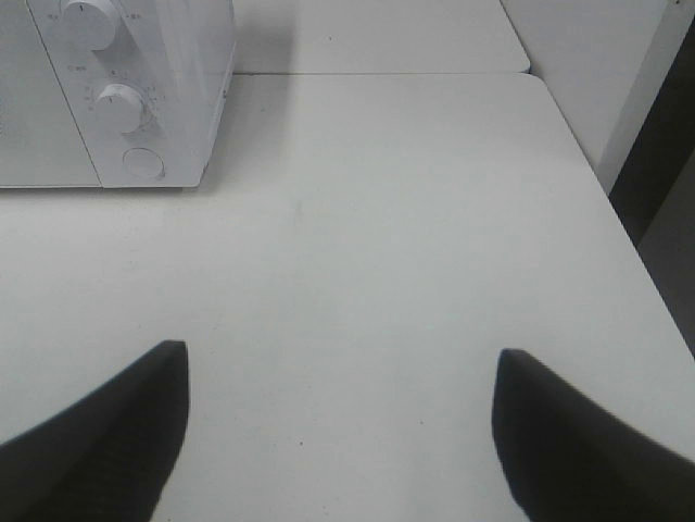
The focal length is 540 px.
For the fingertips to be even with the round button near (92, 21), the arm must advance 29.7 cm.
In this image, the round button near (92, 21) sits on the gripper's left.
